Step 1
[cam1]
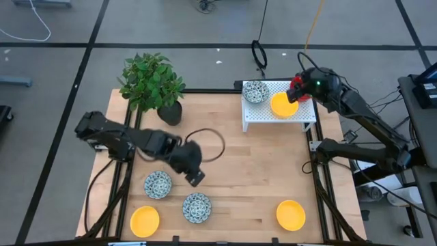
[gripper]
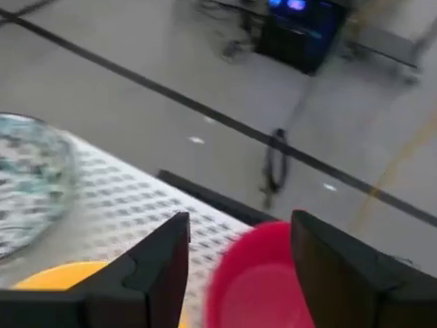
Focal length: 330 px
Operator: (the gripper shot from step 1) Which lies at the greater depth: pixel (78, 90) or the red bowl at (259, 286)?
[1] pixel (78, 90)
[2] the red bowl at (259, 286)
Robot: 1
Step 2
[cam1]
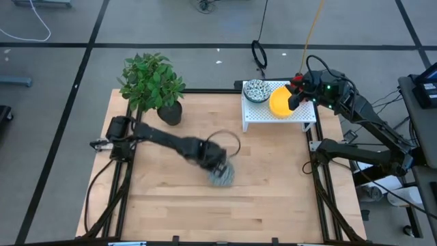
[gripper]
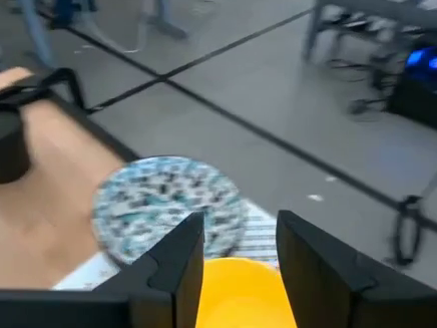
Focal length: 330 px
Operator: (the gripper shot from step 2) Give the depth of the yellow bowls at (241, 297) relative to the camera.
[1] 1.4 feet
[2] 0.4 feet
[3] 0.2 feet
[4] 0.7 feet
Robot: 4
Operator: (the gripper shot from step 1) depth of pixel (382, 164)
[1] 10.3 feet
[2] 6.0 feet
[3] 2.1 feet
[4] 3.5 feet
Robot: 2
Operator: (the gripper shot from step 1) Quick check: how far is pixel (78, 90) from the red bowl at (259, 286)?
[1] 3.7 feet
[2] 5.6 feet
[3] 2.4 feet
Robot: 2
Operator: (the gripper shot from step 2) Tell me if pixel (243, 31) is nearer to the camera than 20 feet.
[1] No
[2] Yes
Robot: 2
